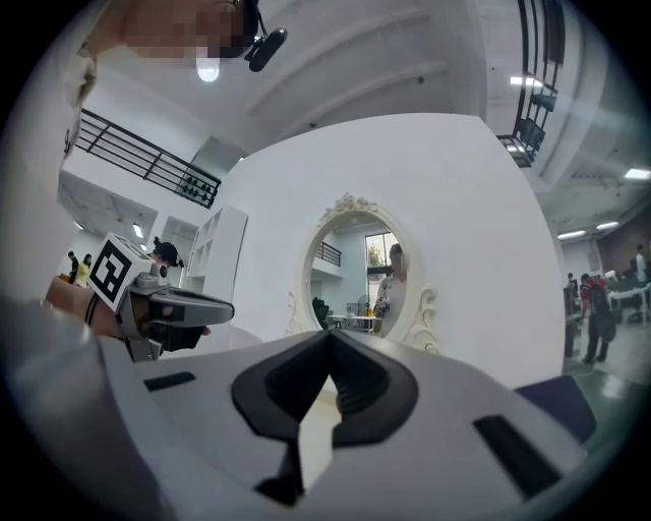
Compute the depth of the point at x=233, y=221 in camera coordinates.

~1.229 meters.

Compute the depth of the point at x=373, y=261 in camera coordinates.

~0.588 meters.

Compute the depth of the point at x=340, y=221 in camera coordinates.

~0.688 meters.

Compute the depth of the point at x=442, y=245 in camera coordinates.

~0.437 meters.

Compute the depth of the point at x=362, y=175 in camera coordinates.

~0.693 meters.

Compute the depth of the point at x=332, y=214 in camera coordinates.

~0.693 meters.

